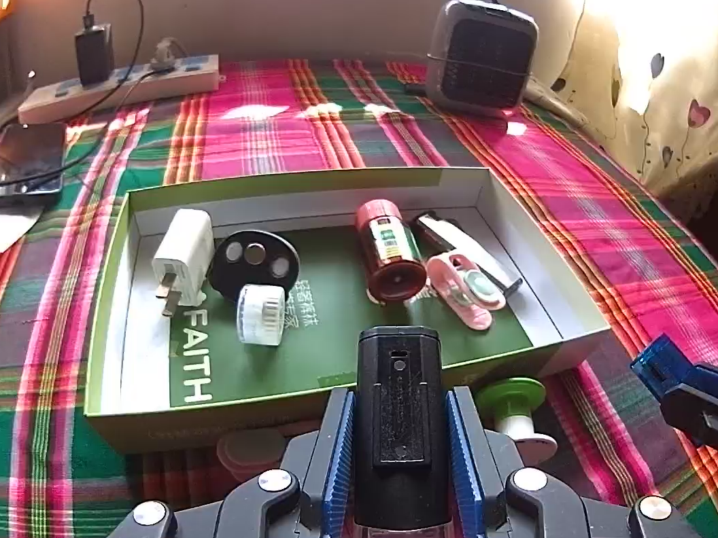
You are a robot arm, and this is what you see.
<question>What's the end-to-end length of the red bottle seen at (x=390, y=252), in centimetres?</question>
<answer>6.1 centimetres.</answer>
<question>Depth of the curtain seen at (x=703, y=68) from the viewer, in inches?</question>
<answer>18.9 inches.</answer>
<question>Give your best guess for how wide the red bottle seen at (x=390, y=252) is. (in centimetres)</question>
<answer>2.7 centimetres.</answer>
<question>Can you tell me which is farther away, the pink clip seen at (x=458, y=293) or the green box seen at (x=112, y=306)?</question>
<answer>The pink clip.</answer>
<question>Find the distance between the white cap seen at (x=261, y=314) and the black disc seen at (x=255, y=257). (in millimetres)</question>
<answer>37 millimetres.</answer>
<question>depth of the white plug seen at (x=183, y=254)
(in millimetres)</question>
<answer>181 millimetres.</answer>
